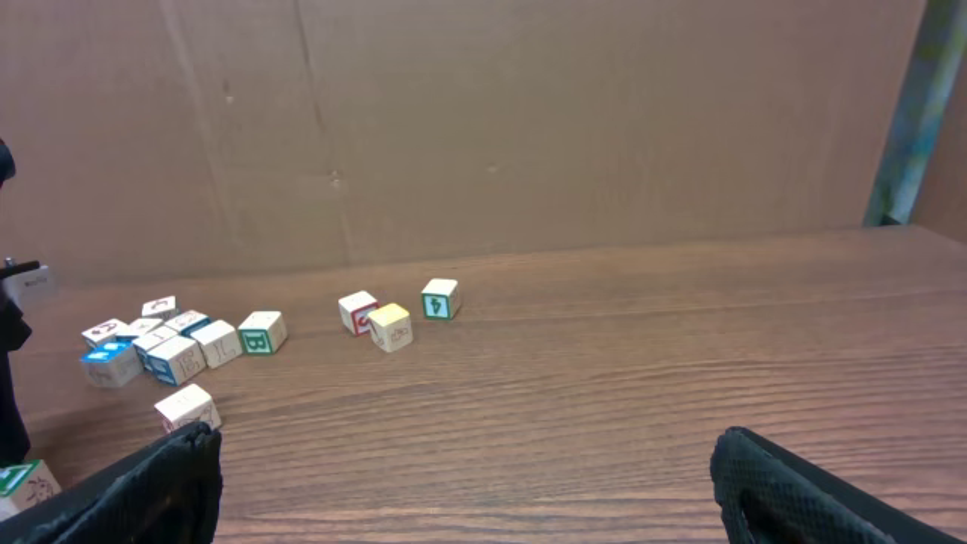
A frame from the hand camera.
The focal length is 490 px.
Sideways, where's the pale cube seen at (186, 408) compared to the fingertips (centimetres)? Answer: left 21.6
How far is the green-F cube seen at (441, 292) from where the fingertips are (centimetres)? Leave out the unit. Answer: 39.1
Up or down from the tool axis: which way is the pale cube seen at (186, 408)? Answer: down
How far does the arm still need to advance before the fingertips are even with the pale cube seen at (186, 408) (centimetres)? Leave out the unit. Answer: 20.9
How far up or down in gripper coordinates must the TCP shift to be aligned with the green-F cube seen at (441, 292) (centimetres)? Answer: down 15.0
